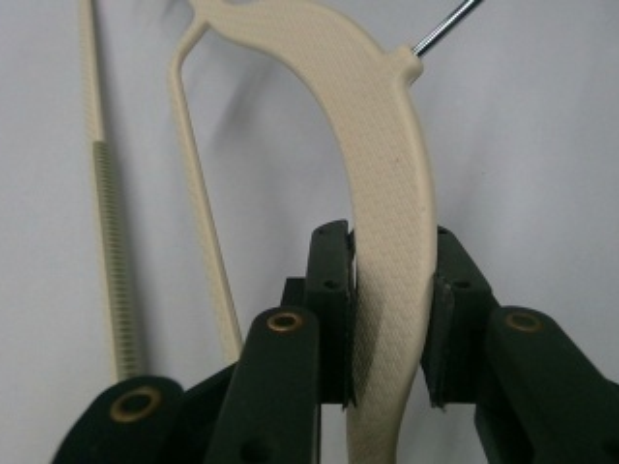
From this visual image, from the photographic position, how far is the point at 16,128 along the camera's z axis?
21.0 centimetres

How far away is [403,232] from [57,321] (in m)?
0.144

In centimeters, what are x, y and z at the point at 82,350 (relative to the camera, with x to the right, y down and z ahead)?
(-8.0, 4.2, 15.3)

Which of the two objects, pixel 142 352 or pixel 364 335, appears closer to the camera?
pixel 364 335

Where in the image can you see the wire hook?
(447, 24)

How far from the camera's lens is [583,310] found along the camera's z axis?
0.110 meters

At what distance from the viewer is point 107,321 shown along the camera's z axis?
0.154 metres

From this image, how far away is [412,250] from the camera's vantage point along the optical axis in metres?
0.074

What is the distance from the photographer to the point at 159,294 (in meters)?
0.152

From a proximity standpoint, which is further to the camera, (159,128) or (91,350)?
(159,128)

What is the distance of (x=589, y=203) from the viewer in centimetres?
11.9

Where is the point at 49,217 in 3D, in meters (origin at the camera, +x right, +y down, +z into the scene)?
(-0.109, -0.006, 0.182)

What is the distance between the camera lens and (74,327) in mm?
157

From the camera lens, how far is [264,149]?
16.1cm

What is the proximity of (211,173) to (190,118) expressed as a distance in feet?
0.100

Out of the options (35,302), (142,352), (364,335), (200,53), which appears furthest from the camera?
(200,53)

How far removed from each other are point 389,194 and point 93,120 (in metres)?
0.168

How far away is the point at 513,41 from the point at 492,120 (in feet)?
0.112
